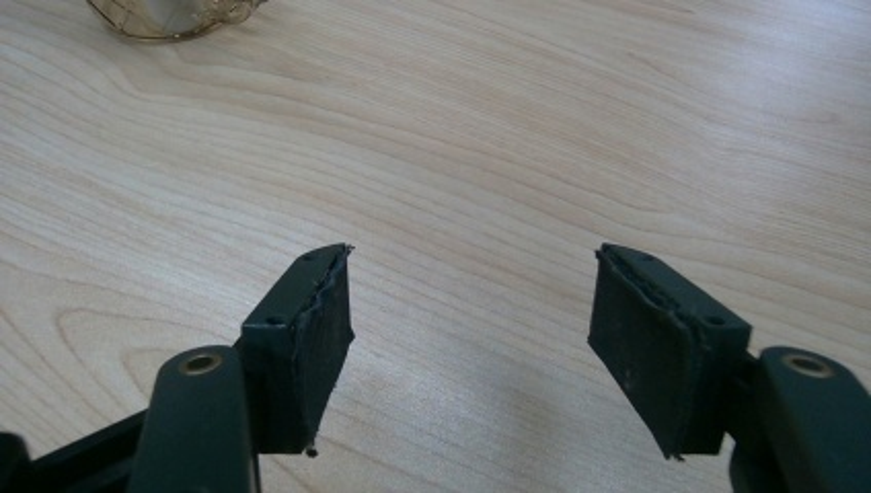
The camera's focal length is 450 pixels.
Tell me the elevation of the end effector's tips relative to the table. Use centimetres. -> ~3.5 cm
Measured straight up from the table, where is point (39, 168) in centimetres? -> ~0.0 cm
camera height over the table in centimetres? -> ~13.3 cm
